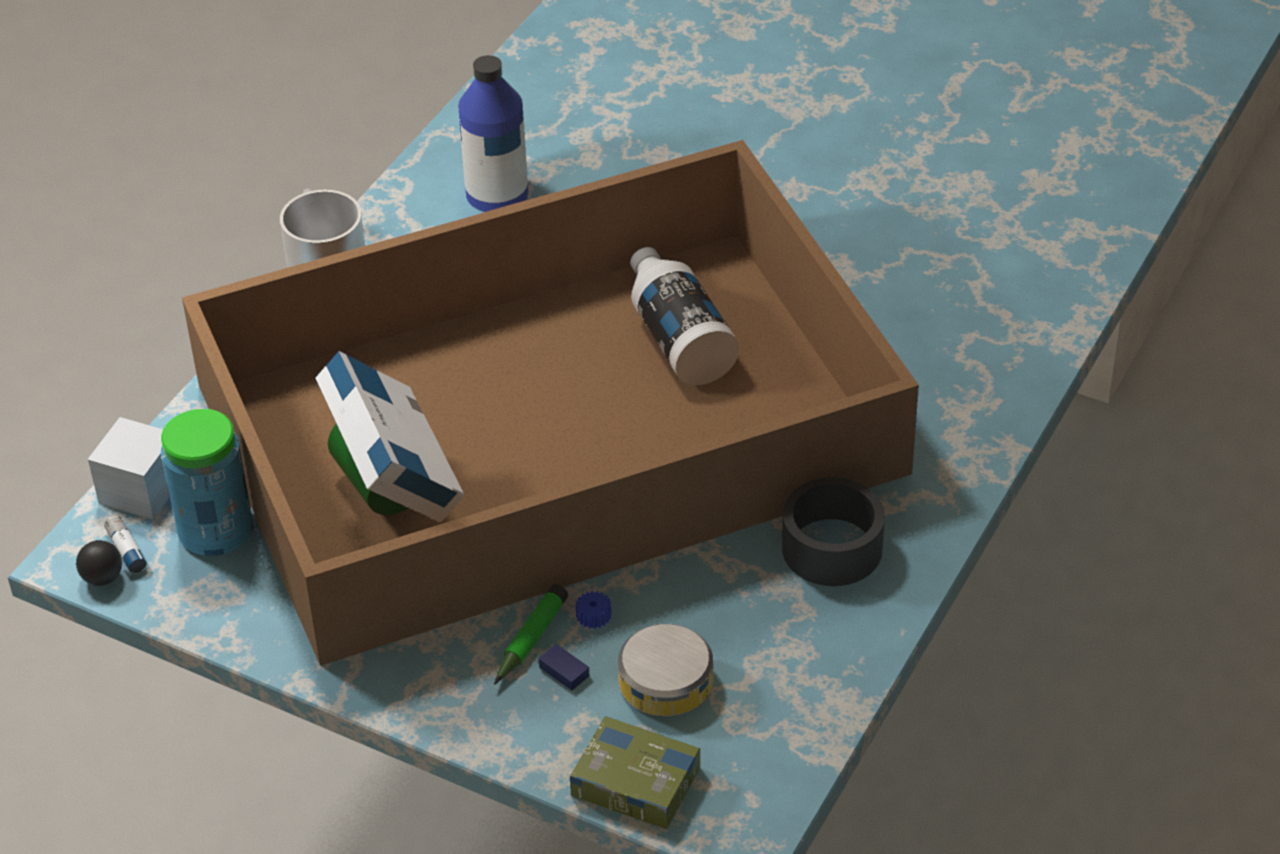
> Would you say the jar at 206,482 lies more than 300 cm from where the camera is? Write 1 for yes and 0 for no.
0
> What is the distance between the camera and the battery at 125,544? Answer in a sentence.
The camera's distance to the battery at 125,544 comes out to 248 cm.
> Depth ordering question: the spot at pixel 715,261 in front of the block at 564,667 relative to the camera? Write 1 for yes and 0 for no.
0
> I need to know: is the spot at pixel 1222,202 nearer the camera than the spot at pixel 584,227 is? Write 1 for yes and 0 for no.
0
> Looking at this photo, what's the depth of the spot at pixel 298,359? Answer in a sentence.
The camera's distance to the spot at pixel 298,359 comes out to 267 cm.
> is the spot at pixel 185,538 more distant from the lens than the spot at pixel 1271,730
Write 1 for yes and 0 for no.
0
